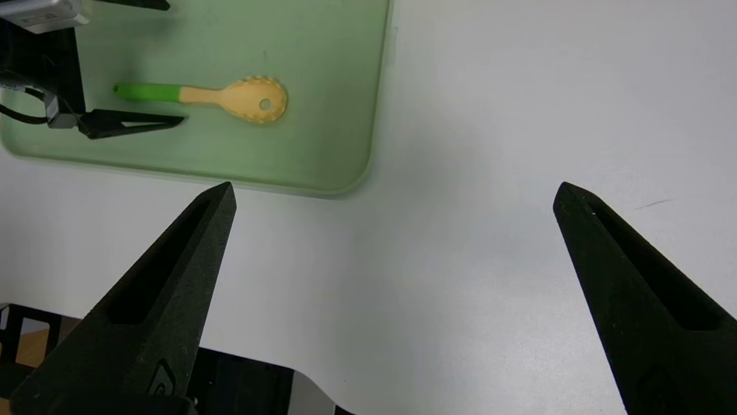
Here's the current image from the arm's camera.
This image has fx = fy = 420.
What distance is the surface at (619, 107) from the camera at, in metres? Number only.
0.304
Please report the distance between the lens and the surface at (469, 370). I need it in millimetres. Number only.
310
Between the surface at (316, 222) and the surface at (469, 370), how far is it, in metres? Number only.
0.163
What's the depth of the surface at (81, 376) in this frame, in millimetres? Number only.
61
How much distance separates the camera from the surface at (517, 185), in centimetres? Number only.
31.3
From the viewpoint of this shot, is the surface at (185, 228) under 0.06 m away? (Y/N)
N
